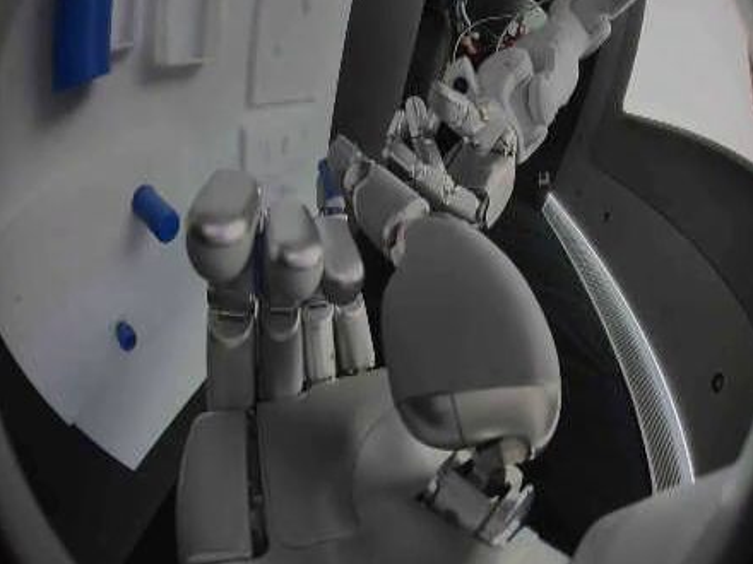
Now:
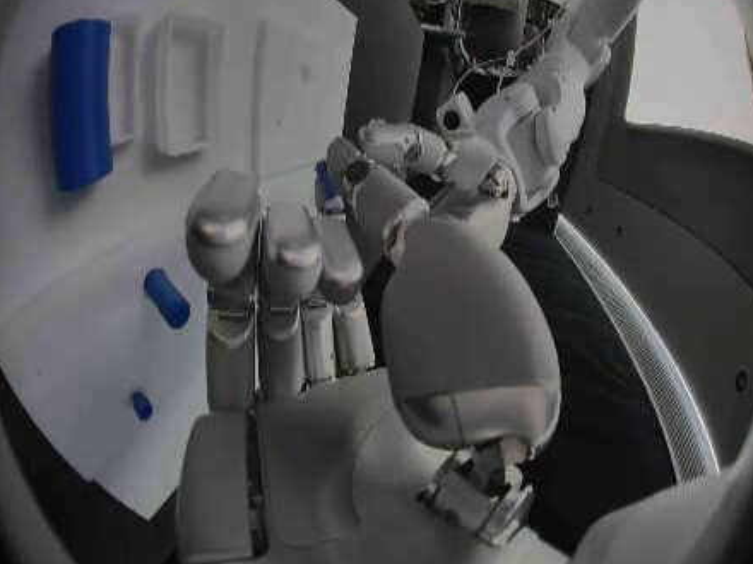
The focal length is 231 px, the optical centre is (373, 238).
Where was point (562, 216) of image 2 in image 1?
[551, 194]
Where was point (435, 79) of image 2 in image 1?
[434, 38]
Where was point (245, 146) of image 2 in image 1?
[242, 69]
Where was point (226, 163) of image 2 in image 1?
[223, 83]
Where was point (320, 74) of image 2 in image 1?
[321, 9]
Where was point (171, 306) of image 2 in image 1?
[161, 220]
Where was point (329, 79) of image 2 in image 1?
[329, 16]
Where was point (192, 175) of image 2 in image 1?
[188, 91]
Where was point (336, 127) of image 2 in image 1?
[333, 66]
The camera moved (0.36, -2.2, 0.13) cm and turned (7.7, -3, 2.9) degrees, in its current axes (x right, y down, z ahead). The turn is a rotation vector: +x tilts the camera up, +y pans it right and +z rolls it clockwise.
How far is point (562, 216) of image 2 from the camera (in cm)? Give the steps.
In image 1: (551, 194)
Lens distortion: too large to triangulate
Depth ≈ 223.6 cm
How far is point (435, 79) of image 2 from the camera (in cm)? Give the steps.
In image 1: (434, 38)
Lens distortion: too large to triangulate
Depth ≈ 119.8 cm
